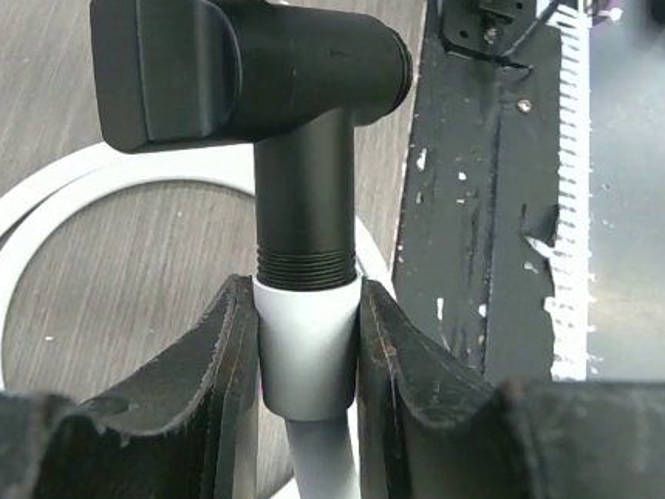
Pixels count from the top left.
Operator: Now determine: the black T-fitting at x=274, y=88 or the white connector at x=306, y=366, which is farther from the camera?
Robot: the white connector
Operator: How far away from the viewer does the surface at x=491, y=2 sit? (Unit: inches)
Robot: about 16.7 inches
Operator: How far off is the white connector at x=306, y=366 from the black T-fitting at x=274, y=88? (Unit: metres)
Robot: about 0.054 metres
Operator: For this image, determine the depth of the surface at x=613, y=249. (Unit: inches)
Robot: about 15.8 inches
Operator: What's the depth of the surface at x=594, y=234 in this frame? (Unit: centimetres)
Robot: about 40.1 centimetres
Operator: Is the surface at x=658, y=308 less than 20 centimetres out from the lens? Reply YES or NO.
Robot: NO
